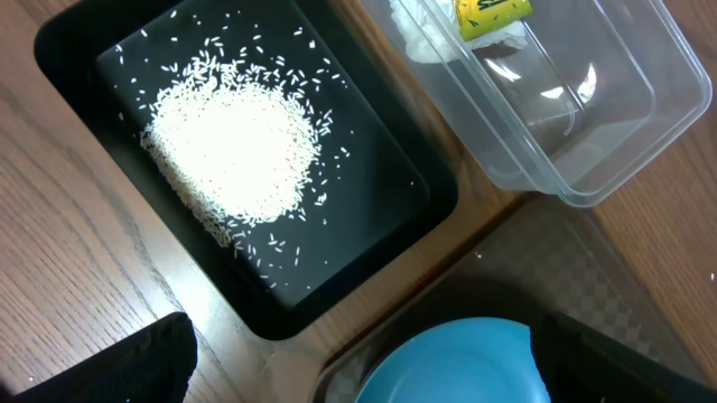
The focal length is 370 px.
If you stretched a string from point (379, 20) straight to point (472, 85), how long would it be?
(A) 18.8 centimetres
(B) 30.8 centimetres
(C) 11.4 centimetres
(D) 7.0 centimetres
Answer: (C)
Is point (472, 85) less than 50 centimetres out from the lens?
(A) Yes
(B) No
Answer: (A)
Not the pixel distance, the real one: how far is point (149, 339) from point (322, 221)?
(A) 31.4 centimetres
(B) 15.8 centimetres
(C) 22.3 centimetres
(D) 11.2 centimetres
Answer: (C)
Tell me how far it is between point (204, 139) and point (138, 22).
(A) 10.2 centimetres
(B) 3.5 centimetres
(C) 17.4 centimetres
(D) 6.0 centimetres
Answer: (A)
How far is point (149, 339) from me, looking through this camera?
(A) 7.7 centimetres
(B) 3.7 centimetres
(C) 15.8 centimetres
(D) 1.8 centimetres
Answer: (A)
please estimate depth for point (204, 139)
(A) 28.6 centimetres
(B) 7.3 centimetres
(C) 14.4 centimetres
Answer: (A)
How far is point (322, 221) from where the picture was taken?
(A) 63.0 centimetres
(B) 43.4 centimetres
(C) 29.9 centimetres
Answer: (C)
